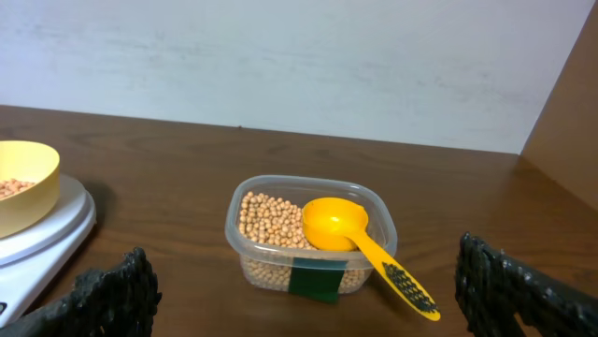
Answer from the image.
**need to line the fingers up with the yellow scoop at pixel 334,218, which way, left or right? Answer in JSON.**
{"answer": "right"}

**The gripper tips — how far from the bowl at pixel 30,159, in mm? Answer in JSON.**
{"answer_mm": 360}

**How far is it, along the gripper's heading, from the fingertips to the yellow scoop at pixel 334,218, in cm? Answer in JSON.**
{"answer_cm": 18.5}

